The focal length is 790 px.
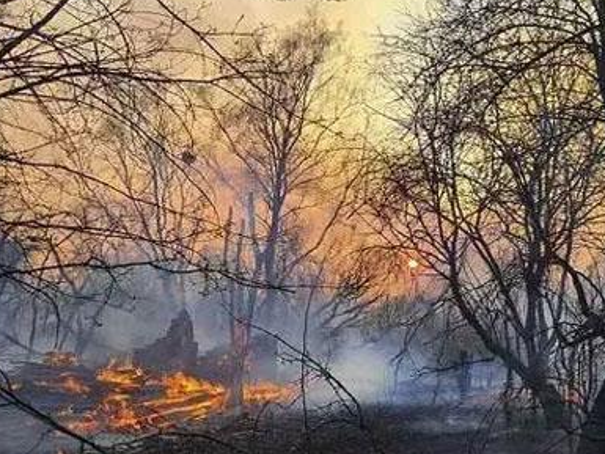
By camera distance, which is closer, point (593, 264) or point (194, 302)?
point (593, 264)

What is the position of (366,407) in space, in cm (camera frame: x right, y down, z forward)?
(148, 415, 1806)

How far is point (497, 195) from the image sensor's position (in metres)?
9.52

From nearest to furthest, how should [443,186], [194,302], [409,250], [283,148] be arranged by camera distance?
[443,186]
[409,250]
[283,148]
[194,302]

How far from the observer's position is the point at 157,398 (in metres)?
22.8

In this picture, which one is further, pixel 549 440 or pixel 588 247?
pixel 588 247

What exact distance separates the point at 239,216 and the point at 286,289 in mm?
26794

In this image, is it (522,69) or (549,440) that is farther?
(549,440)

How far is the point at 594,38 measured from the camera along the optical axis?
862 centimetres

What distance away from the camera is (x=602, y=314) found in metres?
9.35

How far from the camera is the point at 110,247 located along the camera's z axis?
13.2ft

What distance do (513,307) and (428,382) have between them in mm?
20393

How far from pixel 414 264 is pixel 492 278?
229 cm

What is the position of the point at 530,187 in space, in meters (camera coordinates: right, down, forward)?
(3.04, -0.52, 10.47)

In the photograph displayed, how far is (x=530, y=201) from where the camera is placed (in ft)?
32.3

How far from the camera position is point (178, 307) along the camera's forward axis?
1956 inches

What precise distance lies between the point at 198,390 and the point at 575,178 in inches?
625

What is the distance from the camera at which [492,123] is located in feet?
29.9

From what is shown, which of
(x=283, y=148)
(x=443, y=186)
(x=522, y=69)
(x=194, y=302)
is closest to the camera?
(x=522, y=69)

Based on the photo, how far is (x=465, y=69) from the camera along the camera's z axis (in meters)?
8.36

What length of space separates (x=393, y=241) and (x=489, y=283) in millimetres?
2337

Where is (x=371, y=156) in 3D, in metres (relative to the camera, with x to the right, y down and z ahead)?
(1.09, -1.11, 12.46)

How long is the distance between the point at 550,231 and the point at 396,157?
3.01 m
